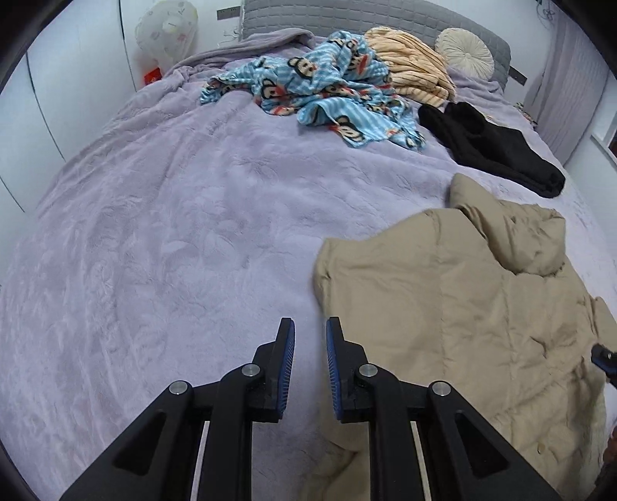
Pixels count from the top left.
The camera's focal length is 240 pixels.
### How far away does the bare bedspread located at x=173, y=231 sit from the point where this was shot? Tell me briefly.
Depth: 24.0 centimeters.

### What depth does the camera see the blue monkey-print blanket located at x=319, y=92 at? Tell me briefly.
Estimated at 38.3 centimeters.

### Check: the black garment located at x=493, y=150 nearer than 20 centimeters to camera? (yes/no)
no

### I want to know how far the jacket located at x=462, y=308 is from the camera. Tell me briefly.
Around 17.2 centimeters.

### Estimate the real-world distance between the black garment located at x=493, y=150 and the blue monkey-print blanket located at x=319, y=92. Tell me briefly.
Just about 38.5 centimeters.

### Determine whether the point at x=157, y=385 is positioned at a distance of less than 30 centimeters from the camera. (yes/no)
yes

